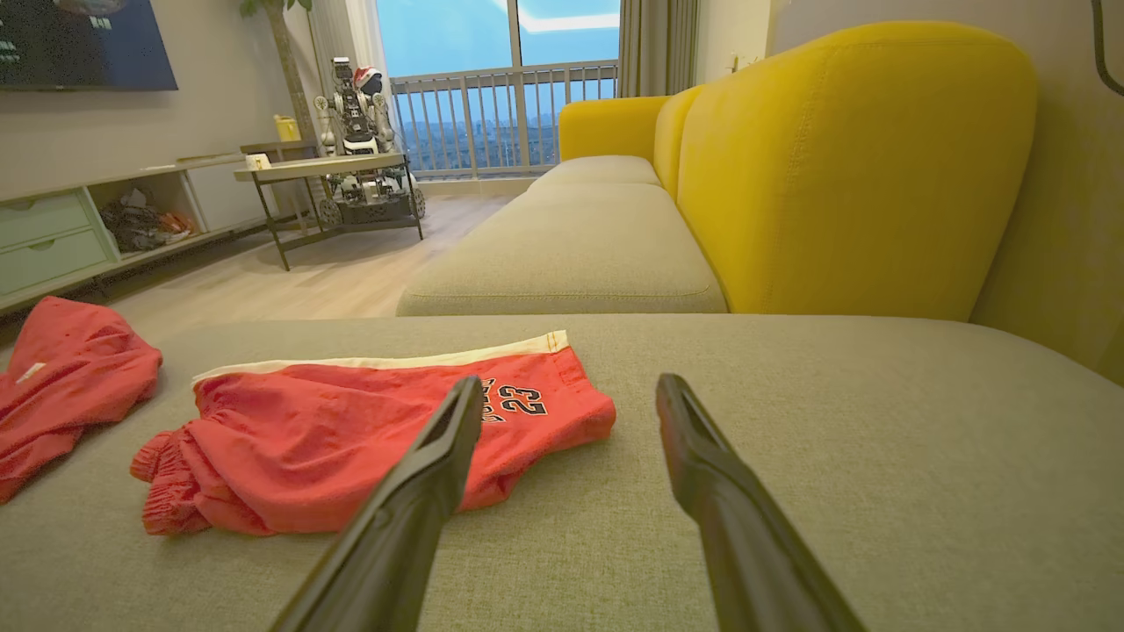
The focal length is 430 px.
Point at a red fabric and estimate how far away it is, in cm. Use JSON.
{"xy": [270, 468], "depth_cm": 24.5}
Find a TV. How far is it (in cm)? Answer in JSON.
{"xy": [99, 27], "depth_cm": 190.6}
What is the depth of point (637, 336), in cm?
43.5
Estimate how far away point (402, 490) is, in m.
0.075
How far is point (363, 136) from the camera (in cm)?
272.1
